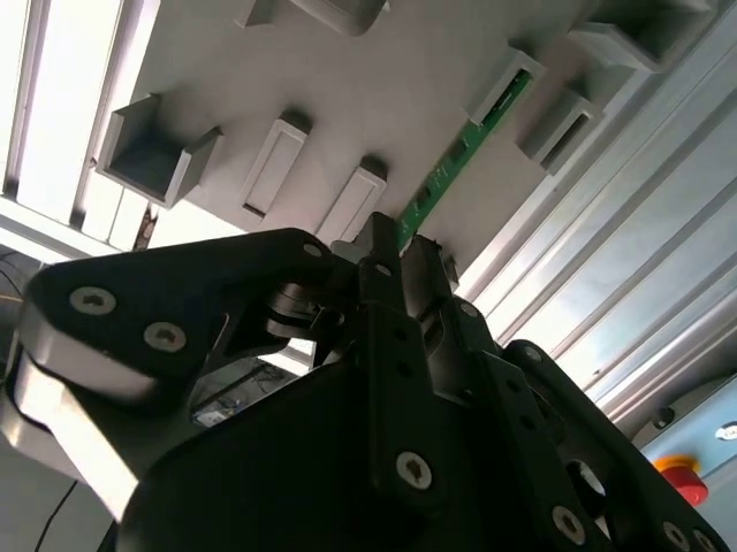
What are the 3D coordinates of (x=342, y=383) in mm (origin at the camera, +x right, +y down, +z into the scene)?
(-4, 21, 85)

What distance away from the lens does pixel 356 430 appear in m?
0.074

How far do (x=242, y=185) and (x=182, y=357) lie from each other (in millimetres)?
198

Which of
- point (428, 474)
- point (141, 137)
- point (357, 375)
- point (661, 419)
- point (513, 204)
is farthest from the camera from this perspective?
point (661, 419)

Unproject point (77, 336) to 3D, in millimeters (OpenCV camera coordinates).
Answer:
(-42, 9, 66)

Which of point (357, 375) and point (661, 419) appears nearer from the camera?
point (357, 375)

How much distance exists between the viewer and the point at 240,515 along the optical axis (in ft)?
0.186

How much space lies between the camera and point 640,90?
22.6 cm

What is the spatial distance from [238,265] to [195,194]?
0.183 meters

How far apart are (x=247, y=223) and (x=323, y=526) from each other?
0.739 feet

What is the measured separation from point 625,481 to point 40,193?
0.320m

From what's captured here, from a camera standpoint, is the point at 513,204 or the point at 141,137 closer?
the point at 141,137

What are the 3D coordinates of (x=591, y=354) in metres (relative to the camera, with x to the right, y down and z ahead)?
(0.157, 0.058, 0.318)

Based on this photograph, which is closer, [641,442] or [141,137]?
[141,137]

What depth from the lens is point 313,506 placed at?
0.202ft

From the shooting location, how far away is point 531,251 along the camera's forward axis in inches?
10.92

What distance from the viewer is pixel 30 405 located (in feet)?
0.249

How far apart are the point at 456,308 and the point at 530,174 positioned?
0.148 m

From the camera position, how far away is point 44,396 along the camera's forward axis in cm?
7.2

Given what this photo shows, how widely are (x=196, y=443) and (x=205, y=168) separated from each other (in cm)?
21.2

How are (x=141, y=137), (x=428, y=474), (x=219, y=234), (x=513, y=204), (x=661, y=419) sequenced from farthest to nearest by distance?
(x=661, y=419), (x=219, y=234), (x=513, y=204), (x=141, y=137), (x=428, y=474)

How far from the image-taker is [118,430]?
0.219ft

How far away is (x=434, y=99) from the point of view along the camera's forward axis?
0.227m
